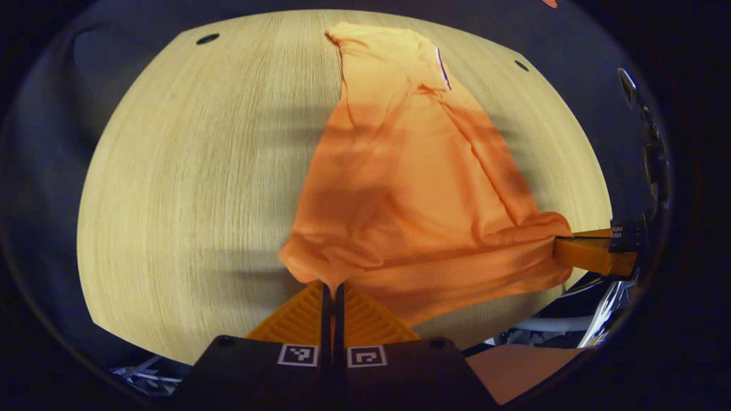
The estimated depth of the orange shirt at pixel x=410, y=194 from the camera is 21.4 centimetres.
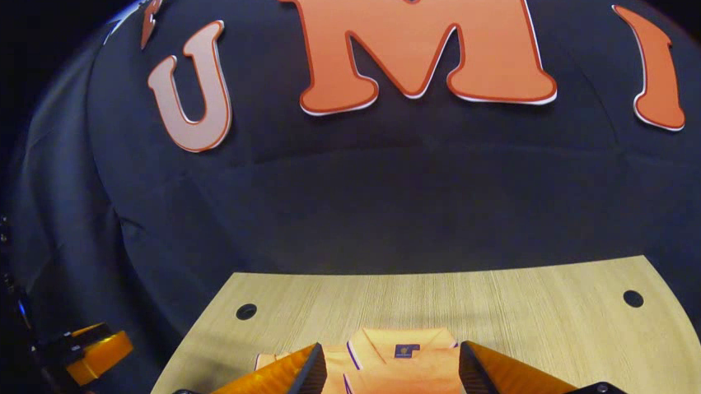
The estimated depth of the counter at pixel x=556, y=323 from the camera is 29.5 centimetres.
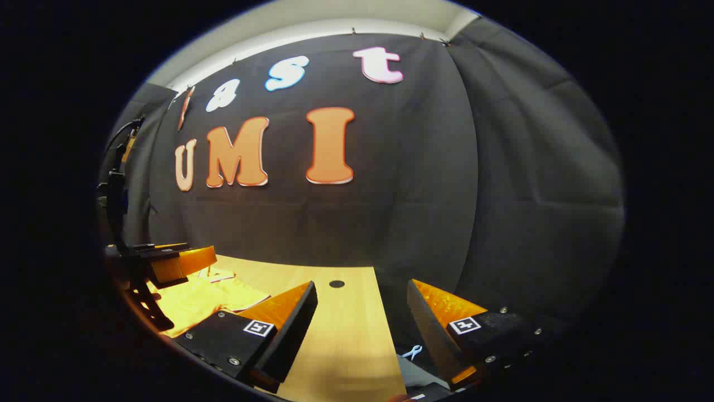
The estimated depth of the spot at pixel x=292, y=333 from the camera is 7.5 centimetres.
